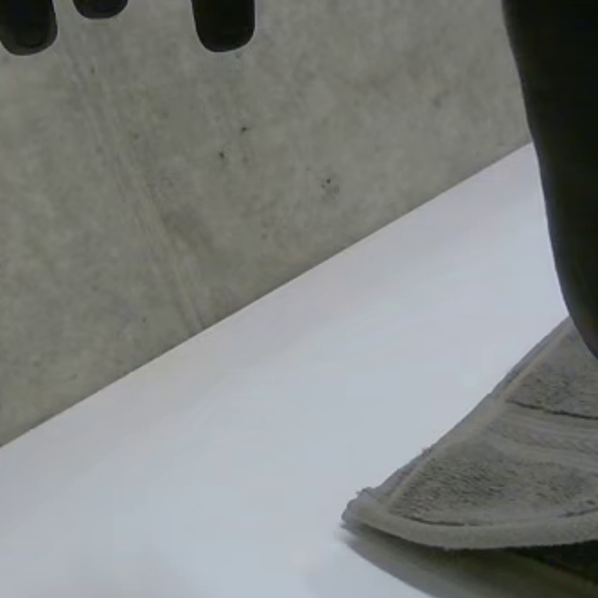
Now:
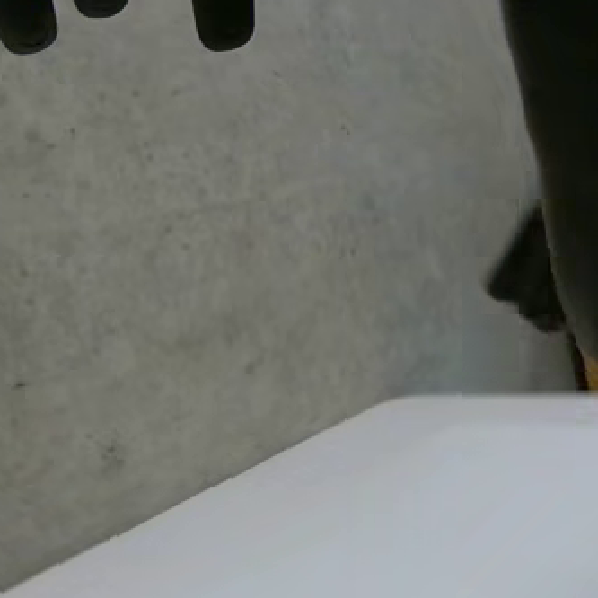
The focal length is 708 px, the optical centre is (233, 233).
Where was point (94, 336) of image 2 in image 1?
[297, 82]
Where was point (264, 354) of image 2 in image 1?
[449, 86]
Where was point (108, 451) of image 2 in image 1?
[325, 181]
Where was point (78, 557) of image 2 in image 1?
[316, 268]
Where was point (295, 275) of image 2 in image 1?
[469, 7]
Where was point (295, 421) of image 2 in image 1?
[484, 146]
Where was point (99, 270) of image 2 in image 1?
[291, 20]
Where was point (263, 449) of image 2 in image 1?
[457, 173]
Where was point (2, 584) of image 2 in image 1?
[261, 291]
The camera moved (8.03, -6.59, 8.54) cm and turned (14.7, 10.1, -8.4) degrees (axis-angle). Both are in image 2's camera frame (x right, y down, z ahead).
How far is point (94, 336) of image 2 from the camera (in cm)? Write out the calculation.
Match in image 1: (297, 82)
Lens distortion: small
With the camera's turn undone = (297, 82) rotated by (-14.7, -10.1, 8.4) degrees = (179, 267)
Disparity in x = 179 - 94 = 85 px
Pixels from centre = 179 - 233 = -54 px
Depth = (focal length * move right - pixels from centre * move ahead) / disparity = (708 * 8.03 - (-54) * 8.54) / 85 = (5685.24 - (-461.16)) / 85 = 6146.4 / 85 = 72.3 cm
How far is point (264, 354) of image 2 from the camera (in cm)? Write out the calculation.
Match in image 1: (449, 86)
Lens distortion: small
With the camera's turn undone = (449, 86) rotated by (-14.7, -10.1, 8.4) degrees = (321, 294)
Disparity in y = 294 - 354 = -60 px
Pixels from centre = 294 - 233 = 61 px
Depth = (focal length * move down - pixels from centre * move ahead) / disparity = (708 * (-6.59) - 61 * 8.54) / (-60) = (-4665.72 - 520.94) / (-60) = -5186.66 / (-60) = 86.4 cm
